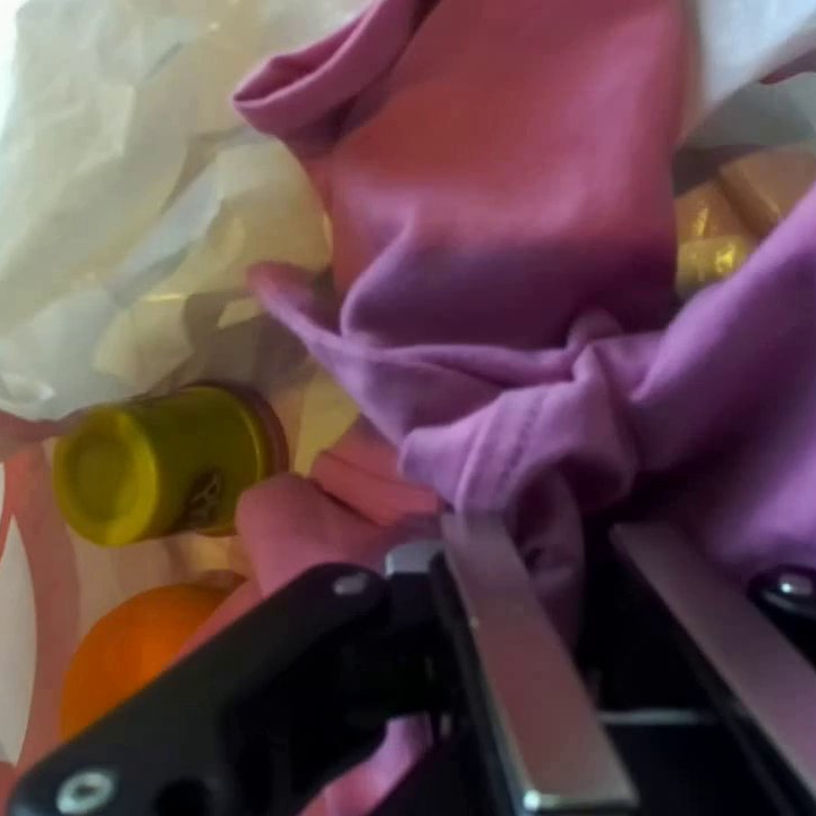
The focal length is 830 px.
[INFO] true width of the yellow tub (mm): 39
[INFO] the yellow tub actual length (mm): 69
